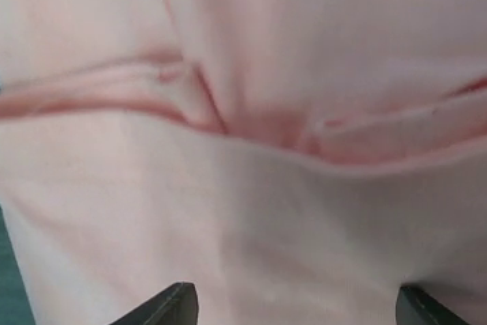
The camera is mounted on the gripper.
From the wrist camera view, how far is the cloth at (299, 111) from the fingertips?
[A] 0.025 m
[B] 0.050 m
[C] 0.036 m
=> B
